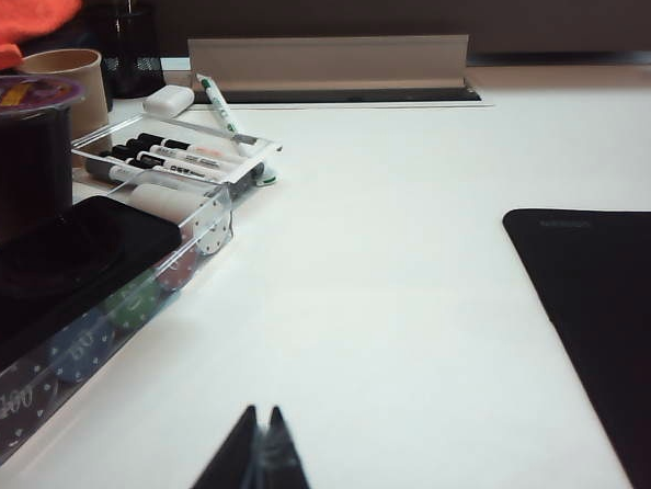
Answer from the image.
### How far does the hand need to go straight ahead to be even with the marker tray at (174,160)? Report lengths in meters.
0.336 meters.

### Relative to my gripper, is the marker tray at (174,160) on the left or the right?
Left.

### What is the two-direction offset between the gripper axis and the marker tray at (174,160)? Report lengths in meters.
Left by 0.110 meters; down by 0.078 meters.

